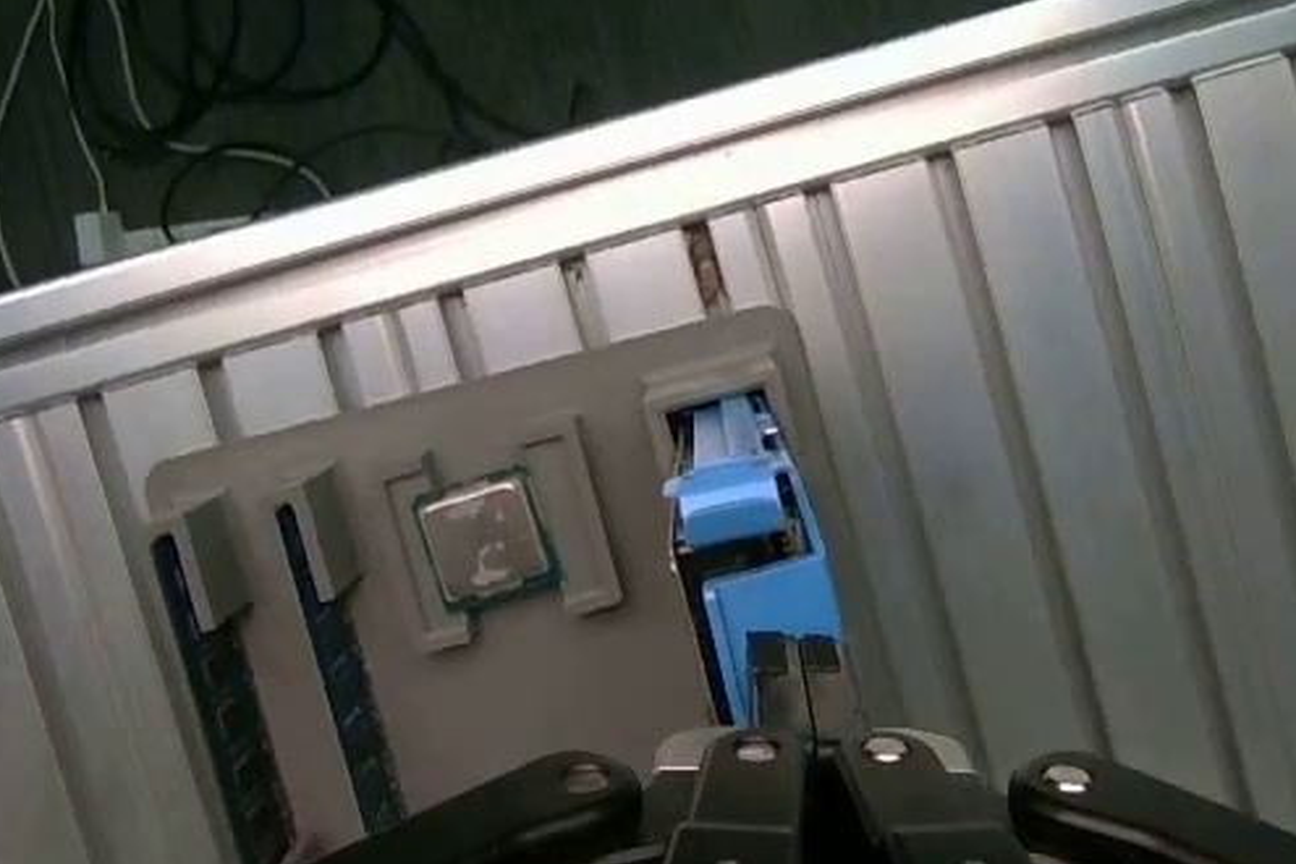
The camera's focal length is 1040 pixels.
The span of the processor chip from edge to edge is 34 millimetres.
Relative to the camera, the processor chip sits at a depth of 307 millimetres.
